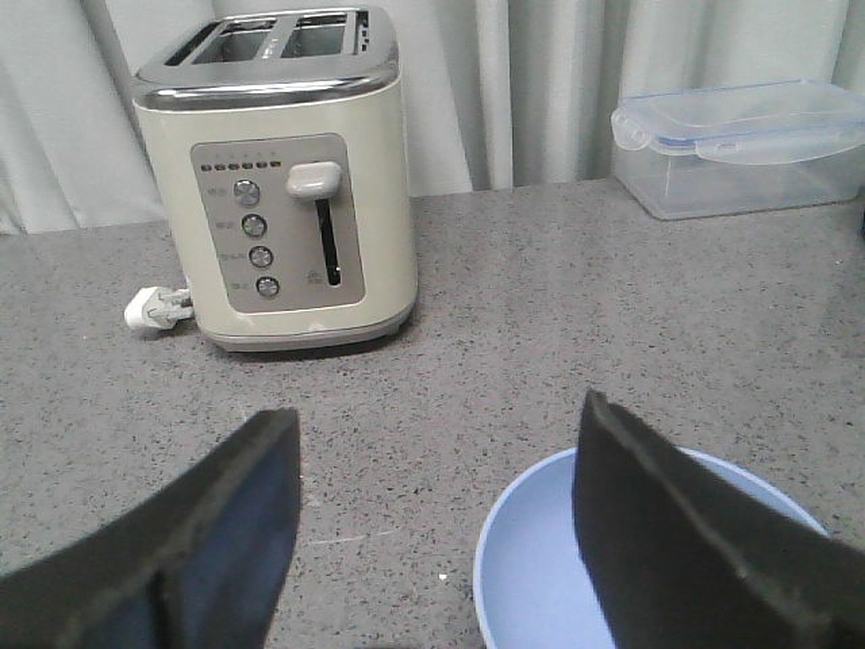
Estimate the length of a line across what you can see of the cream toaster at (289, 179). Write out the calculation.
Real span ≈ 13.9 cm
Endpoints: (160, 191), (404, 170)
Apparent span = sqrt((404 - 160)^2 + (191 - 170)^2) = 245 px
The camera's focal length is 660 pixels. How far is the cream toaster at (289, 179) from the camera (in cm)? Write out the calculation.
Distance = focal length * real span / apparent span = 660 * 13.9 / 245 = 37.4 cm
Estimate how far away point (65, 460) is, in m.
0.378
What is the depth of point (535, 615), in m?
0.270
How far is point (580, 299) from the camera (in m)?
0.485
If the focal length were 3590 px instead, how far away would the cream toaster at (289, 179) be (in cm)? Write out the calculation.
Distance = focal length * real span / apparent span = 3590 * 13.9 / 245 = 203.7 cm
